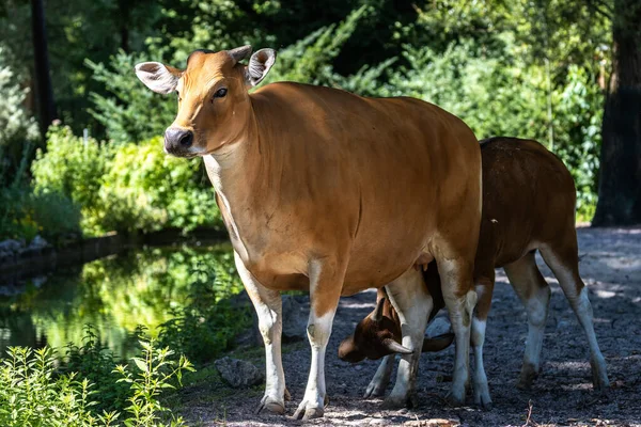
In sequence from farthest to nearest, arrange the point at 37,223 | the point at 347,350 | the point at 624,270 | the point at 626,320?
the point at 37,223
the point at 624,270
the point at 626,320
the point at 347,350

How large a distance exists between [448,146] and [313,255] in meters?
2.35

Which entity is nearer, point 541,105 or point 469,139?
point 469,139

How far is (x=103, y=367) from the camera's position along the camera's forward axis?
14.8 meters

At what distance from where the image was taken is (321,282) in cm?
1193

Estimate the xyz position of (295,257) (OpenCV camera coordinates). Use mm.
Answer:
(-141, 249, 12008)

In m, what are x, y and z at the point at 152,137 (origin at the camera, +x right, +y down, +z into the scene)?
(-4.04, -1.83, 51.31)

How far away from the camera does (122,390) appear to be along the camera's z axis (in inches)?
535

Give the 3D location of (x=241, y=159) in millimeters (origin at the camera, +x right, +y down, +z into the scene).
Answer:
(-427, -293, 11625)

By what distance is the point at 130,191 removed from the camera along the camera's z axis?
45937 millimetres

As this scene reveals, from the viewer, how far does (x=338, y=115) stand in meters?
12.8

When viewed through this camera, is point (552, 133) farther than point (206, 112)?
Yes

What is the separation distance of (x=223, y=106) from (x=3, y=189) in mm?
25398

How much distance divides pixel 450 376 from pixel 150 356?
4135 mm

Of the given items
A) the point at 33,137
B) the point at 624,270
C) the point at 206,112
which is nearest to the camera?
the point at 206,112

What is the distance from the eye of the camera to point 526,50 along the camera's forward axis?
43.3 meters

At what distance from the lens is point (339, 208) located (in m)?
12.1

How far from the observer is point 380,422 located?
40.7 ft

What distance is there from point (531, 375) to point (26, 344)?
7.40 m

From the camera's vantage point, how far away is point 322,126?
12.5m

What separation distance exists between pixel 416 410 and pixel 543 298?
2.59 metres

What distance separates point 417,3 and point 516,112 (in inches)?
627

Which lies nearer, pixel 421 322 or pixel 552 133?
pixel 421 322
